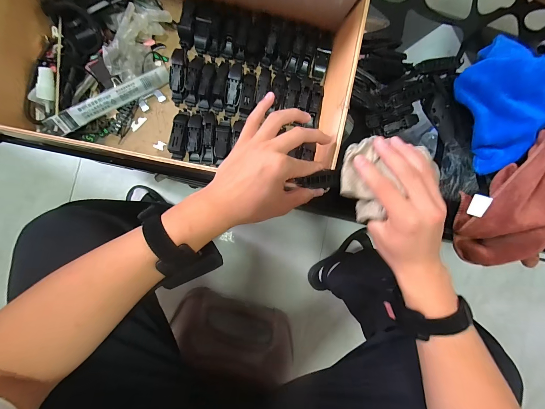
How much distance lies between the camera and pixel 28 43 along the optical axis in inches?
12.92

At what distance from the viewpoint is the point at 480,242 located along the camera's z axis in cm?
41.7

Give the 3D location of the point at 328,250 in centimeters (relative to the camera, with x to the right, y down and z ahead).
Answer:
(19.0, 15.8, 84.8)

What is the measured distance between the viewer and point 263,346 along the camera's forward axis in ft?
2.17

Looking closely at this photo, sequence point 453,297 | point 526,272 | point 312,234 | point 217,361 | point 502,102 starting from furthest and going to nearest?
point 526,272 → point 312,234 → point 217,361 → point 502,102 → point 453,297

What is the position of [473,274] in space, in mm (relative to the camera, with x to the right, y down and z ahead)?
(739, 260, 921)

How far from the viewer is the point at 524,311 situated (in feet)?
3.23

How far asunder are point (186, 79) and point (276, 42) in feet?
0.50

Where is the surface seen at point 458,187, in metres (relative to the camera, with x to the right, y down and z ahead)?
(0.556, -0.051, 0.746)

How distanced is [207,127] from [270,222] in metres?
0.51

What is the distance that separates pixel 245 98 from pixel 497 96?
0.39m

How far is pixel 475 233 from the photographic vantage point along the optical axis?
39.7 centimetres

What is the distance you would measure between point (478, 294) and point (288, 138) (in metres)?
1.09

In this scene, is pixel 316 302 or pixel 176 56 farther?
pixel 316 302

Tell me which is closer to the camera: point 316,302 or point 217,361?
point 217,361

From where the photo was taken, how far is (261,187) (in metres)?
0.25

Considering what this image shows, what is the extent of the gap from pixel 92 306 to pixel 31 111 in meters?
0.30

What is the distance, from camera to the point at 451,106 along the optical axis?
0.42 metres

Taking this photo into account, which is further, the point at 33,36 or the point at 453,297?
the point at 33,36

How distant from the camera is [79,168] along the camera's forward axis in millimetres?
799

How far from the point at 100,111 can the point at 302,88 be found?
296 mm

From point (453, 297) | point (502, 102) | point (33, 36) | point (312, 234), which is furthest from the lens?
point (312, 234)

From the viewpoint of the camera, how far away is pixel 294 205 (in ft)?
0.92
